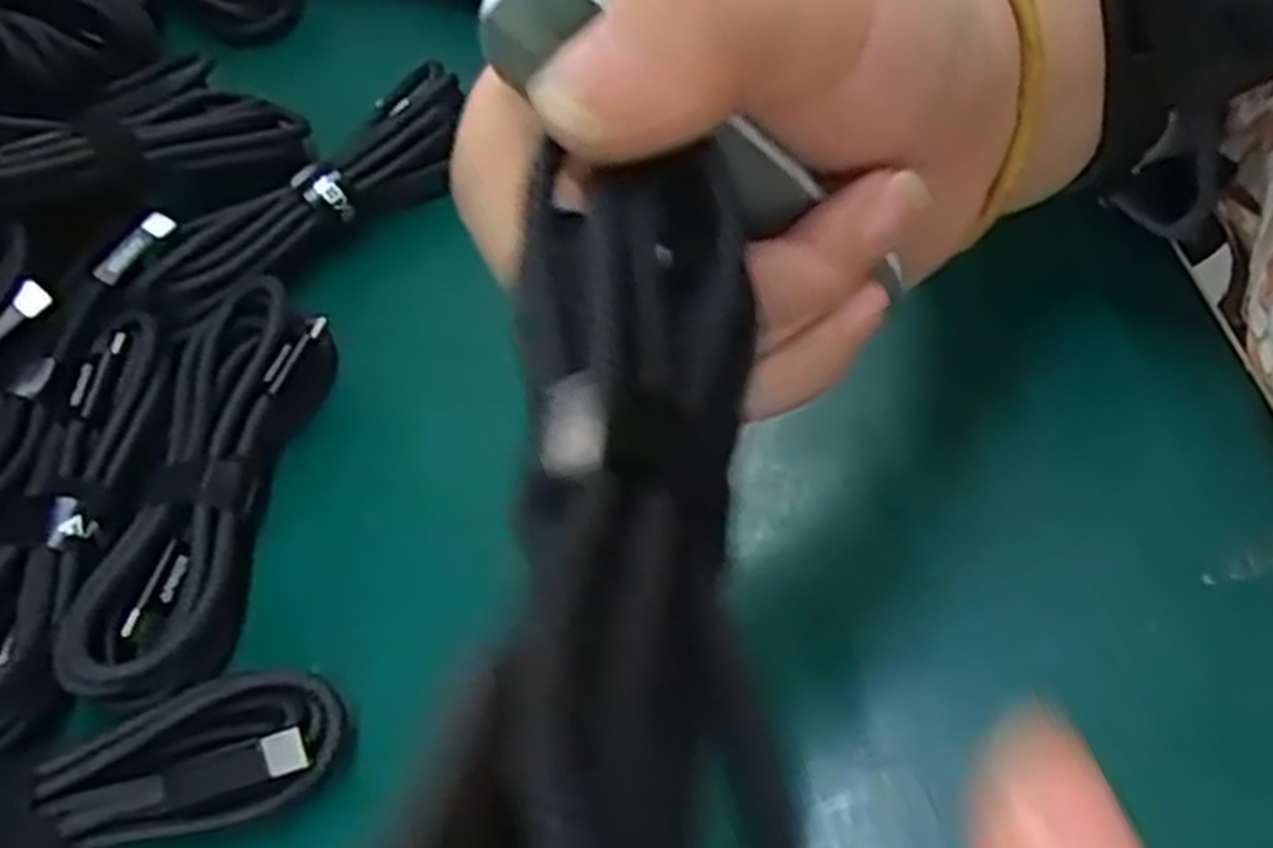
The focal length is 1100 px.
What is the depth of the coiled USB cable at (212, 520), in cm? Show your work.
Endpoints: (282, 286), (101, 709)
Actual size ~ 11.1 cm
Size in the image = sqrt((282 - 101)**2 + (709 - 286)**2) = 460 px
Depth = focal length * actual size / size in the image = 1100 * 11.1 / 460 = 26.5 cm
